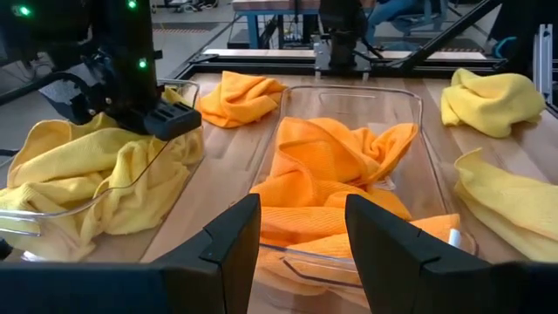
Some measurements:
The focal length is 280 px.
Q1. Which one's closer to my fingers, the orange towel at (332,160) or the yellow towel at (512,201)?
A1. The orange towel.

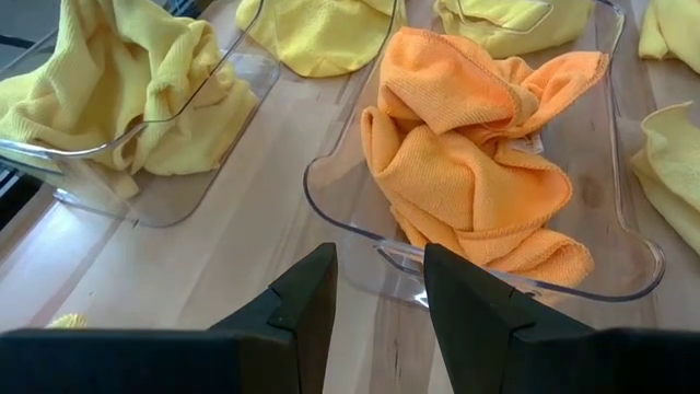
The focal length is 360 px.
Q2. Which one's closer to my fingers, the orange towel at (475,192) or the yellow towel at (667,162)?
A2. The orange towel.

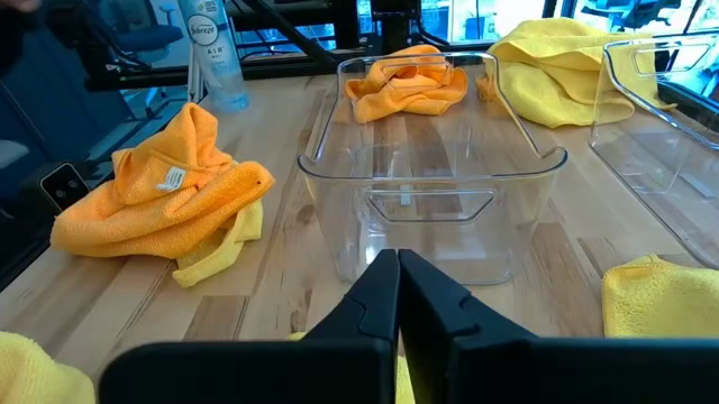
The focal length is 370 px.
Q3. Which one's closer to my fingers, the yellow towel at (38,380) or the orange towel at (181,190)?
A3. The yellow towel.

